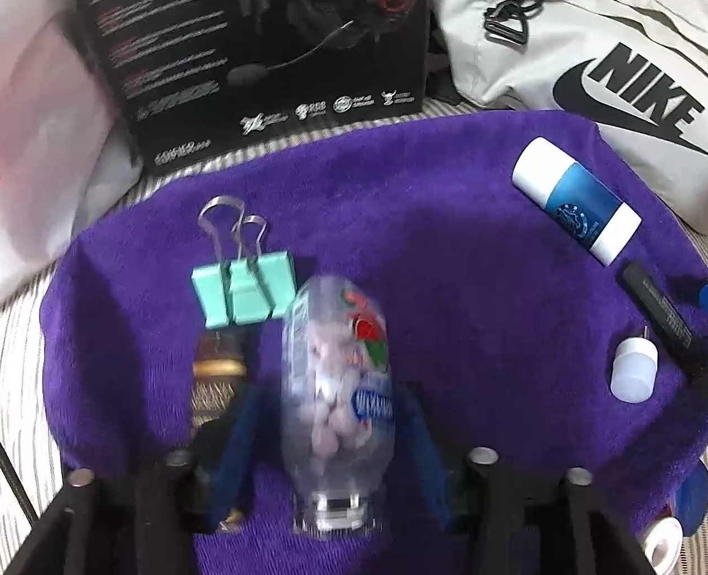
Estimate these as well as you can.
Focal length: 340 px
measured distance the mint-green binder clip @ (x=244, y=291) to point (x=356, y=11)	18 cm.
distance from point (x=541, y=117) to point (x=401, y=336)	17 cm.
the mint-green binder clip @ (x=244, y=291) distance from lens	13 cm.
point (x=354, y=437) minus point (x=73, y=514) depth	4 cm.
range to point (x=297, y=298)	11 cm.
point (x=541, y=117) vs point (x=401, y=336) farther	Point (x=541, y=117).
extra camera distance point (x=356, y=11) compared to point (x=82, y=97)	3 cm.
